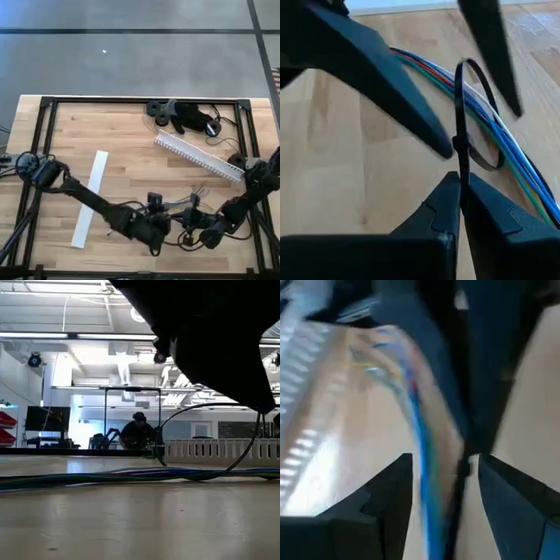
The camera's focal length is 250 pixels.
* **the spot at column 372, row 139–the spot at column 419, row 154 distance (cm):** 4.0
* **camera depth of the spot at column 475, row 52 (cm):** 26.8
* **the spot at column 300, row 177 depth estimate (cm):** 18.5
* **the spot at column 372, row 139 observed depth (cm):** 20.1
